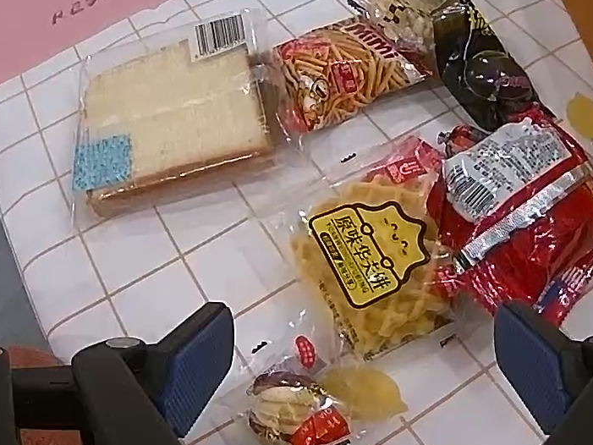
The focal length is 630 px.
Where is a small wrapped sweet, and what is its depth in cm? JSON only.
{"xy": [297, 411], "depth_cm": 25.8}
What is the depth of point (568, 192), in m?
0.307
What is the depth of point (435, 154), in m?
0.362
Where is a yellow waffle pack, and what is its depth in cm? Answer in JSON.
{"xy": [369, 267], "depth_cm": 29.5}
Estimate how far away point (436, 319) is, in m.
0.304
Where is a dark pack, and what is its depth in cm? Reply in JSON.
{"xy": [474, 77], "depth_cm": 38.4}
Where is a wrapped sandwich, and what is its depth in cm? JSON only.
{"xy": [170, 123], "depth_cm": 35.6}
